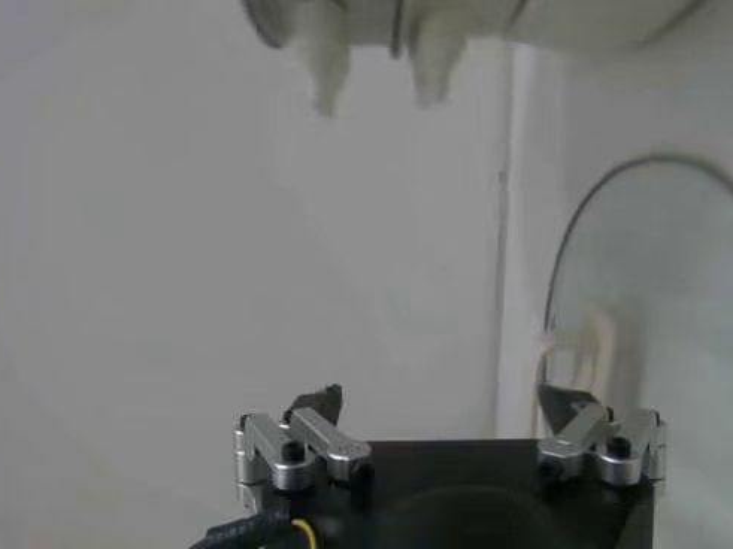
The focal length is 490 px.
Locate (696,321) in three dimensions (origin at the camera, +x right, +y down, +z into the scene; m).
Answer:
(0.168, 0.024, 0.235)

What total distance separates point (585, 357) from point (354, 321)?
0.36m

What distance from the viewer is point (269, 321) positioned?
0.61 meters

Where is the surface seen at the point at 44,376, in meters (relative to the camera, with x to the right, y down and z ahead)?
(-0.384, 0.123, 0.620)

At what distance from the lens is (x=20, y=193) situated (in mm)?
582

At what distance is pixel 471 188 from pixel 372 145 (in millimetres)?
126

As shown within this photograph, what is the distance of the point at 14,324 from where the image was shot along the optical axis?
608 millimetres

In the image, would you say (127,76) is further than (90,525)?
No

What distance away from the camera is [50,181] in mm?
578

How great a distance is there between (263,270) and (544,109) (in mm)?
355

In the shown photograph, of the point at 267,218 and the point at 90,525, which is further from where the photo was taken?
the point at 90,525

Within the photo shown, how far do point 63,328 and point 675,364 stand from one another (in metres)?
0.63

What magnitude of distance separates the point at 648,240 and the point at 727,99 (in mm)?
88

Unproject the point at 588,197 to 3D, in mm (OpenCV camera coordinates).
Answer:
(167, -58, 357)

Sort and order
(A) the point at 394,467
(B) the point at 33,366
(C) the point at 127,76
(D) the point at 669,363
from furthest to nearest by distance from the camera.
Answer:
(B) the point at 33,366
(C) the point at 127,76
(D) the point at 669,363
(A) the point at 394,467

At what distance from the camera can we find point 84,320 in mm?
606

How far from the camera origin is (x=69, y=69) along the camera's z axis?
21.83 inches

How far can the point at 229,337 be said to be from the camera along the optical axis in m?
0.61

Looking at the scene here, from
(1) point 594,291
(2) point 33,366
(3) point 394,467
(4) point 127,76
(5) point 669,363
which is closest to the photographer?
(3) point 394,467

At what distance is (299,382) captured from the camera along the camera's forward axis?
62.4cm

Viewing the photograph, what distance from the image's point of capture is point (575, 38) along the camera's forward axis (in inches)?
9.57

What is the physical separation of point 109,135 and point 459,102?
38.9cm

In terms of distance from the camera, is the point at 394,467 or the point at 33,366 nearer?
the point at 394,467
